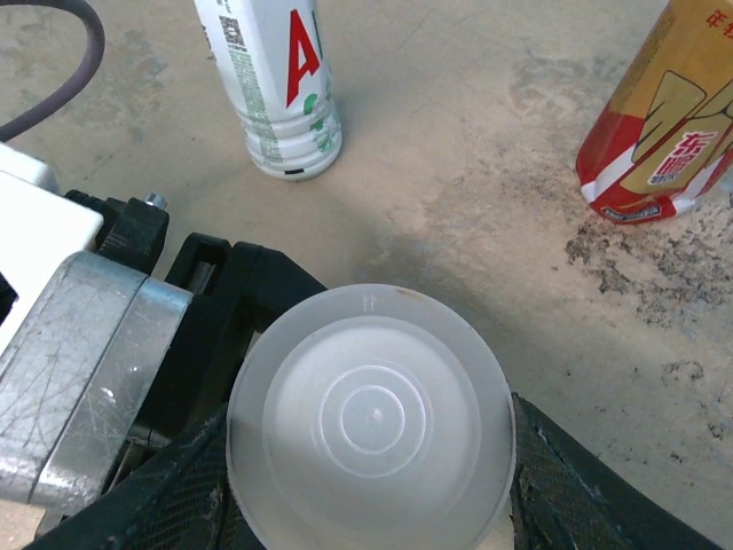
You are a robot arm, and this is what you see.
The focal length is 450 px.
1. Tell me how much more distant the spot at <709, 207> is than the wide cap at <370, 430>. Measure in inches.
The difference in camera distance, the spot at <709, 207> minus the wide cap at <370, 430>, is 7.9 in.
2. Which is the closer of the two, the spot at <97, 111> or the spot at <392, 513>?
Comparing the spot at <97, 111> and the spot at <392, 513>, the smaller distance from the camera belongs to the spot at <392, 513>.
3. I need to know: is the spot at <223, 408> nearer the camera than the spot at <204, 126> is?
Yes.
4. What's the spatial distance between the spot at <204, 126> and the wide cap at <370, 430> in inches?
The distance separating the spot at <204, 126> and the wide cap at <370, 430> is roughly 12.7 in.
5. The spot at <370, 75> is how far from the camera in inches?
From where the picture was taken, the spot at <370, 75> is about 14.4 in away.
